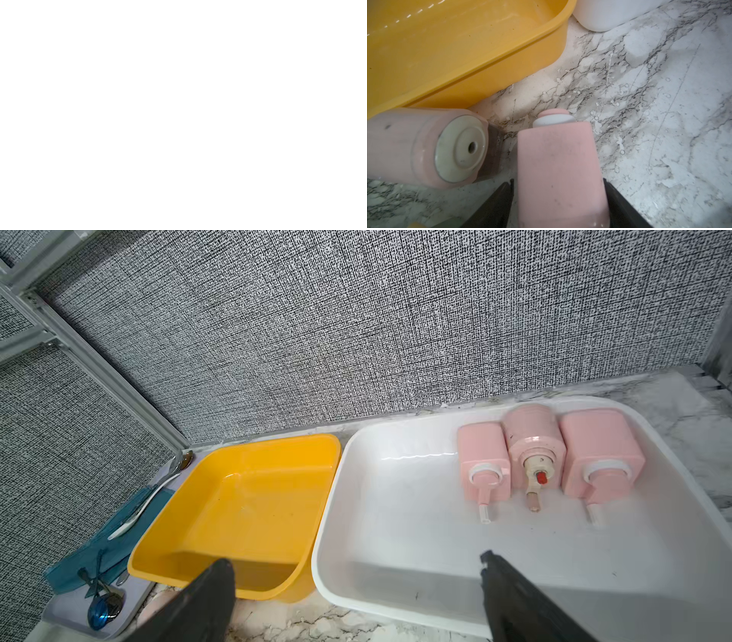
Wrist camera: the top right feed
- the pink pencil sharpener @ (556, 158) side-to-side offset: right: 0.2 cm
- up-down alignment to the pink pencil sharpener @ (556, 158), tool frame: up: 3.3 cm
